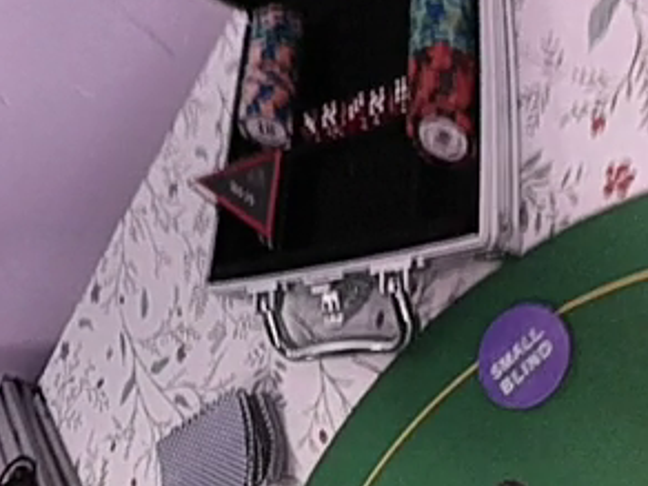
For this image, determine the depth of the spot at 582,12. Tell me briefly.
Along the camera's viewing axis, the spot at 582,12 is 14.3 inches out.

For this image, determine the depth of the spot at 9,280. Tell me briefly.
Along the camera's viewing axis, the spot at 9,280 is 26.7 inches out.

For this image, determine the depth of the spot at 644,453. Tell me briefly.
Along the camera's viewing axis, the spot at 644,453 is 11.0 inches out.

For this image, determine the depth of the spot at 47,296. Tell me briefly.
Along the camera's viewing axis, the spot at 47,296 is 27.9 inches out.

